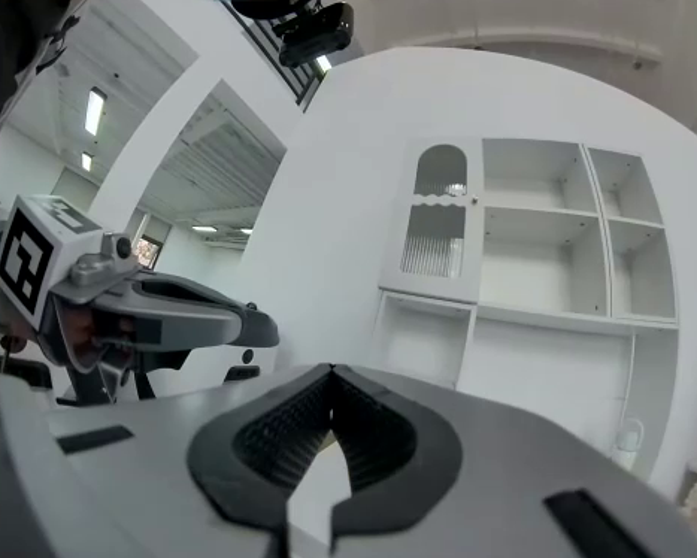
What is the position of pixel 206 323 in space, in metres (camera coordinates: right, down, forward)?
(-0.097, 0.032, 0.138)

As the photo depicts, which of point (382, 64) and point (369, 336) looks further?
point (382, 64)

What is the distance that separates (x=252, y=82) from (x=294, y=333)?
180.9 cm

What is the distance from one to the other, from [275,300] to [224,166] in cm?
224.1

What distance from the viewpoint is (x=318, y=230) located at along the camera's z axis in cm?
125.7

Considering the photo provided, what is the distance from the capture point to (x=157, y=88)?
1.212 meters

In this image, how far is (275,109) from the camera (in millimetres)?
1495

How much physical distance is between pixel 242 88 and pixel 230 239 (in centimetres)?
429.4

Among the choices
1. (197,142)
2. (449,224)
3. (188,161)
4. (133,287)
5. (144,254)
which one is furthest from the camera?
(144,254)

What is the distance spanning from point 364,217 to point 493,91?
1205mm

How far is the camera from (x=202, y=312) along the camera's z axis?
0.138m

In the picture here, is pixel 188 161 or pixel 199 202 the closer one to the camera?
pixel 188 161

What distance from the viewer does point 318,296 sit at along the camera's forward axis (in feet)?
3.712

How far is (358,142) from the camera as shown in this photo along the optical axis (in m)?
1.339

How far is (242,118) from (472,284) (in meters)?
1.917

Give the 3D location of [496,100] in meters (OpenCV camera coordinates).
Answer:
(0.921, -1.058, 0.992)

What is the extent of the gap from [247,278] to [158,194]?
166.01 inches

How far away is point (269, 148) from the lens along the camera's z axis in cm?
171.8

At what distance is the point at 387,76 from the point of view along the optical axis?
146.4cm

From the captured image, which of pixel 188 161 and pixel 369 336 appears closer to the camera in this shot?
pixel 369 336

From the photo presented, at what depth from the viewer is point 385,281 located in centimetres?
71.4

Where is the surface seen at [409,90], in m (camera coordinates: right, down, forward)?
(0.471, -1.371, 1.304)

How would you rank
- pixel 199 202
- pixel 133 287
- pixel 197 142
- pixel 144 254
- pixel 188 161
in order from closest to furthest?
pixel 133 287
pixel 197 142
pixel 188 161
pixel 199 202
pixel 144 254
